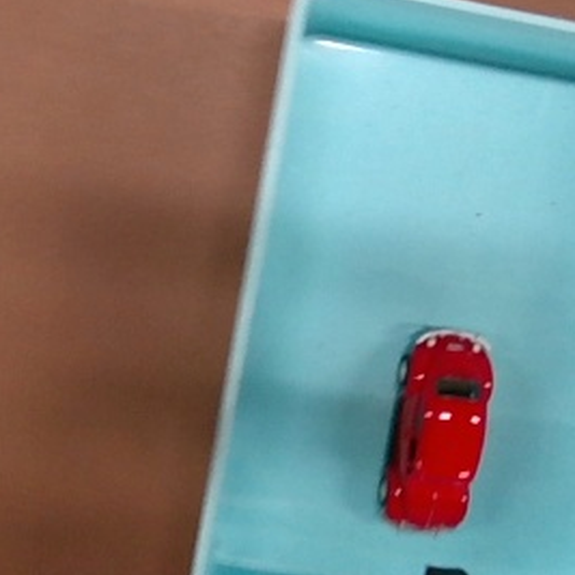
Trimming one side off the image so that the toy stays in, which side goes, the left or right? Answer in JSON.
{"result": "left"}
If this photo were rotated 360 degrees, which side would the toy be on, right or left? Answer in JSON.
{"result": "right"}
